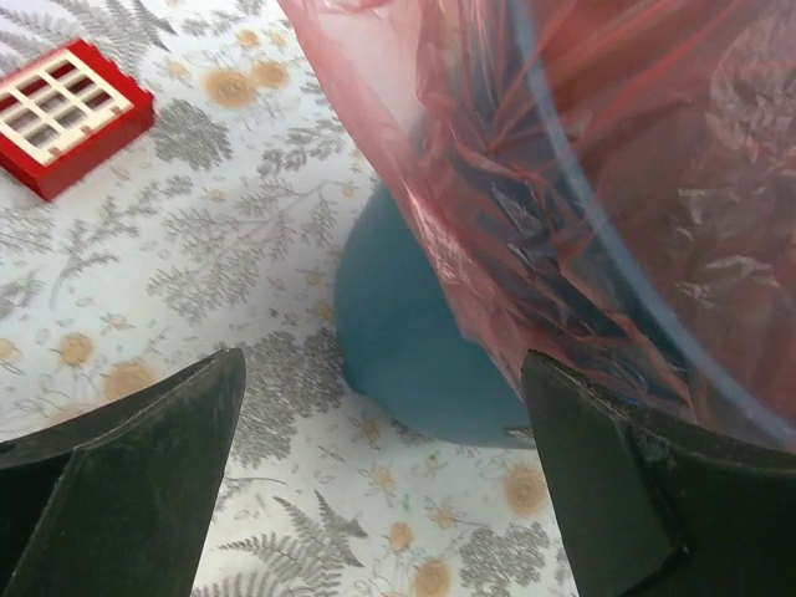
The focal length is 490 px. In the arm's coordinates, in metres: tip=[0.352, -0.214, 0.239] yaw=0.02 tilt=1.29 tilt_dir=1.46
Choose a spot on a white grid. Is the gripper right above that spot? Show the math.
White grid: at (47, 121)
Spot straight below the gripper: (260, 436)
Error right in the picture: about -0.159 m
Error up in the picture: about 0.182 m
Picture right, in the arm's axes = (cos(yaw), sin(yaw)) = (cos(0.02), sin(0.02)) = (1.000, 0.020)
Picture up, in the arm's axes = (-sin(yaw), cos(yaw)) = (-0.020, 1.000)
Move = error right * picture right + error up * picture up = -0.159 * (1.000, 0.020) + 0.182 * (-0.020, 1.000) = (-0.163, 0.179) m
Goal = tip + move = (0.352, -0.214) + (-0.163, 0.179) = (0.189, -0.035) m
Distance to move = sqrt((-0.163)^2 + 0.179^2) = 0.242 m
Lined up (within 0.02 m)? 0.242 >= 0.02, so no
